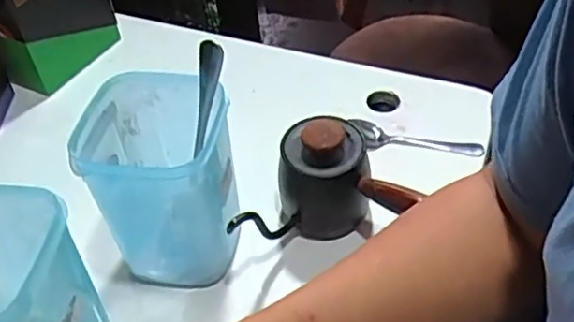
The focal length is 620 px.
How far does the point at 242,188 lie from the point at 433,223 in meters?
0.339

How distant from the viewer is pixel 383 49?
980mm

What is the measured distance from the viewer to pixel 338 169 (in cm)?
49.6

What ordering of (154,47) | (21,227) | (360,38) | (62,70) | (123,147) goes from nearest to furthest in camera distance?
(21,227) < (123,147) < (62,70) < (154,47) < (360,38)

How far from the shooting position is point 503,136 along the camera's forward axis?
1.211ft

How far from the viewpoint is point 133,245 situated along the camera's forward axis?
49.9 centimetres

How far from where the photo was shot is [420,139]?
0.624m

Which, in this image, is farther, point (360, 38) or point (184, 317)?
point (360, 38)

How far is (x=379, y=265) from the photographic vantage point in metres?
0.371

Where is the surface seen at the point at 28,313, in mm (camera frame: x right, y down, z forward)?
(-141, 83, 370)

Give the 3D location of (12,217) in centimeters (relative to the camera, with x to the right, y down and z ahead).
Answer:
(-17.8, 3.6, 43.4)

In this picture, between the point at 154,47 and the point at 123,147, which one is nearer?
the point at 123,147

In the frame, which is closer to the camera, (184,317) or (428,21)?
(184,317)

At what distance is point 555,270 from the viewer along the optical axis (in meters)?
0.271

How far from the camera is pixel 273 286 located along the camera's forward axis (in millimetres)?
533

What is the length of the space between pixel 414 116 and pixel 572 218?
0.388 metres

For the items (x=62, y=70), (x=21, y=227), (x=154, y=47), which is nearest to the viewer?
(x=21, y=227)

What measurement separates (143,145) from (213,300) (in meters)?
0.137

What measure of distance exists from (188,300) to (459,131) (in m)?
0.304

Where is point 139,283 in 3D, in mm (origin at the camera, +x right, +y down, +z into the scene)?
(-118, 98, 533)

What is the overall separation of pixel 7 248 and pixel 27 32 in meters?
0.273

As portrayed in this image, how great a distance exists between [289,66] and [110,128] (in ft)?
0.881

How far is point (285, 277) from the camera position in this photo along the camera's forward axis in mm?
535
